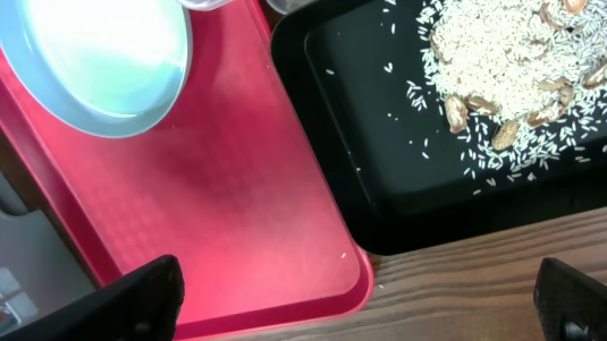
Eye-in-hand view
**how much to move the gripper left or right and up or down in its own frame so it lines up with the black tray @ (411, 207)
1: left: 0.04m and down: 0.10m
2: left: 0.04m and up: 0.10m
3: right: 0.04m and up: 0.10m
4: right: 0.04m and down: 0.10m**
4: right: 0.04m and down: 0.10m

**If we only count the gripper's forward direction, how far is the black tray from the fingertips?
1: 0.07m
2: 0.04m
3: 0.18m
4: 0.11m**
3: 0.18m

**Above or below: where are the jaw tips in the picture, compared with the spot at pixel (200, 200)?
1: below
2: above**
1: below

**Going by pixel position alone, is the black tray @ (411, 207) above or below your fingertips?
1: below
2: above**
2: above

